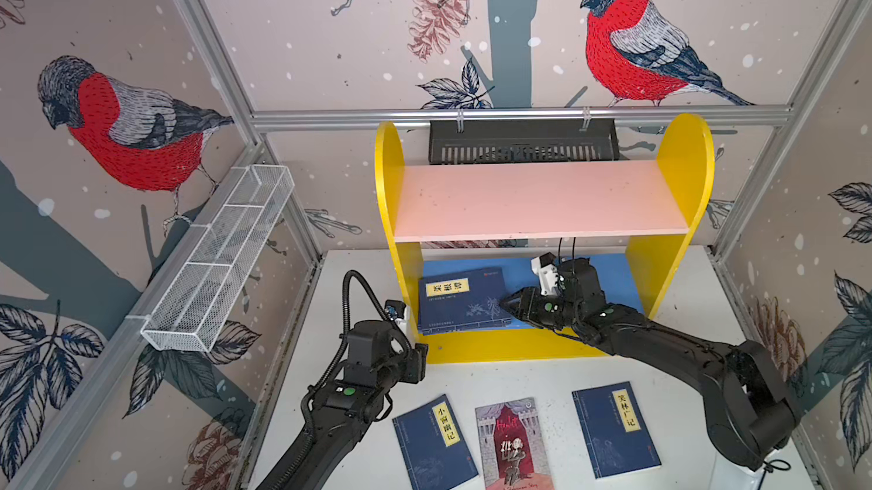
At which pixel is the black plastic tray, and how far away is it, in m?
(466, 145), 0.955 m
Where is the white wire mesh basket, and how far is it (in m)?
(189, 317), 0.705 m
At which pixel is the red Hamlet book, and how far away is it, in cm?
(515, 466), 83.9 cm
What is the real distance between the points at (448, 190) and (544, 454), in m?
0.546
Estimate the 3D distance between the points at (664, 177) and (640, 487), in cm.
59.8
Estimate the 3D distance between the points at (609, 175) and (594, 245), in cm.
46.6
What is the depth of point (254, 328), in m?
0.982
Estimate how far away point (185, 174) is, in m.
0.784
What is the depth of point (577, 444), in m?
0.875
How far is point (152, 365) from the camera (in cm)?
70.1
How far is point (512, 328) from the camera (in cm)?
88.1
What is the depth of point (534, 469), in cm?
83.1
